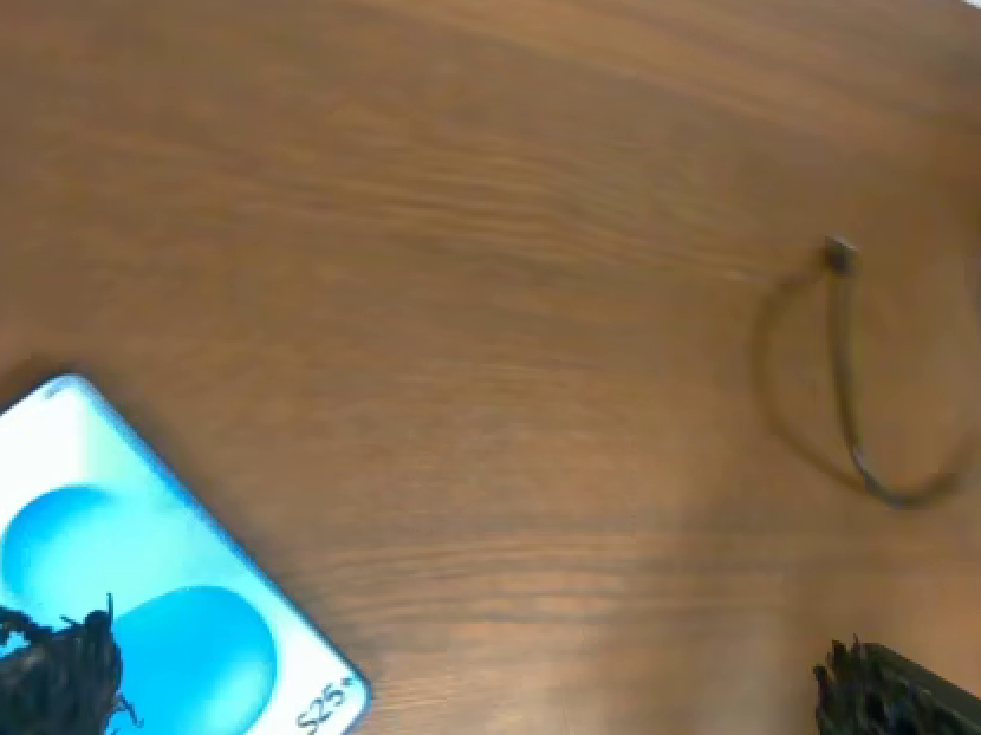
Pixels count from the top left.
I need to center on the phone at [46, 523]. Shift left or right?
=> left
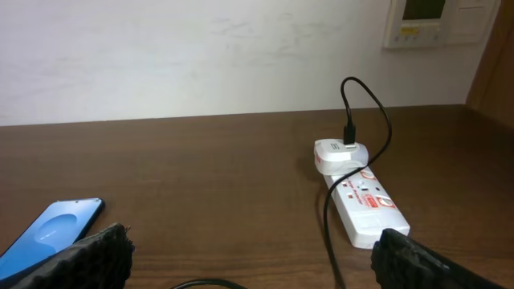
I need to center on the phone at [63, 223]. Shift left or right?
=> left
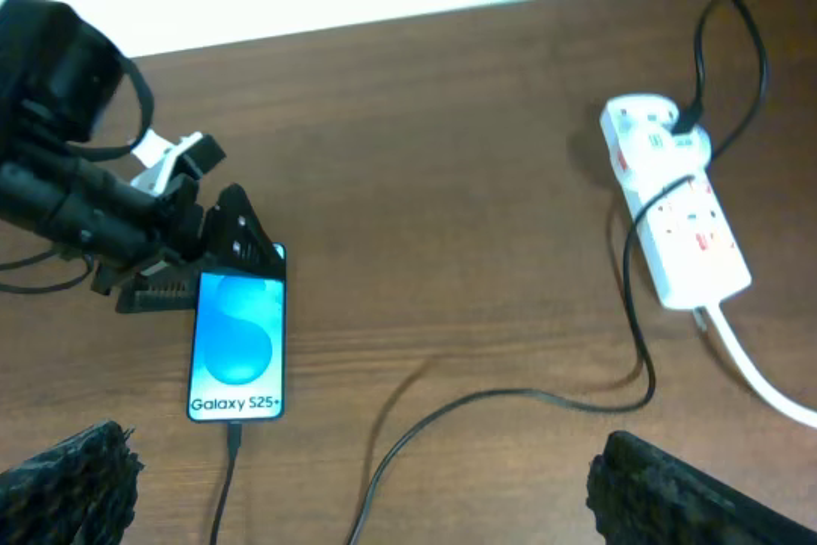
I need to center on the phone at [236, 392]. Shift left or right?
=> left
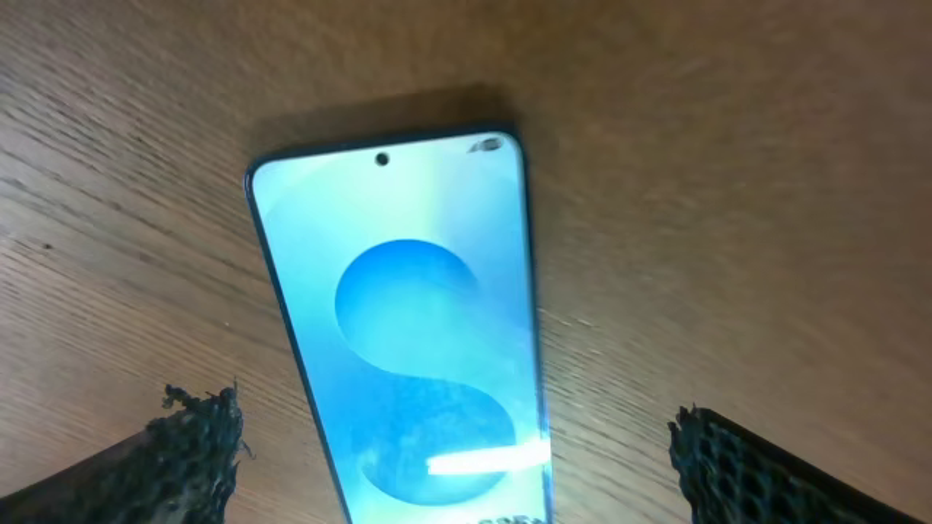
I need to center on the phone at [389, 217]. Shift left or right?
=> left
